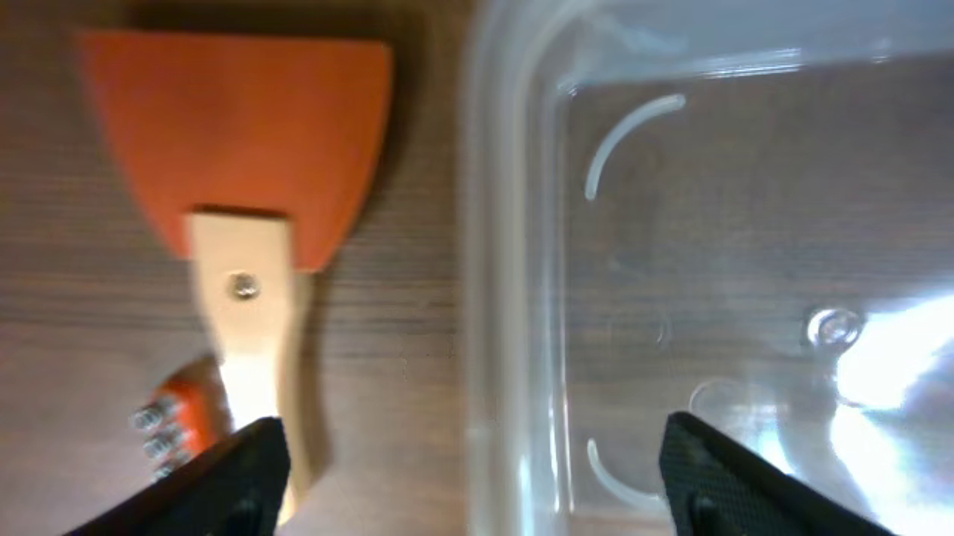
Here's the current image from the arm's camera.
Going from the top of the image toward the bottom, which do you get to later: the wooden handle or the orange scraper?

the wooden handle

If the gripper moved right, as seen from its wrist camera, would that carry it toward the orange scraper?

no

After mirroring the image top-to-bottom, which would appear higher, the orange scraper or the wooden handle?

the wooden handle

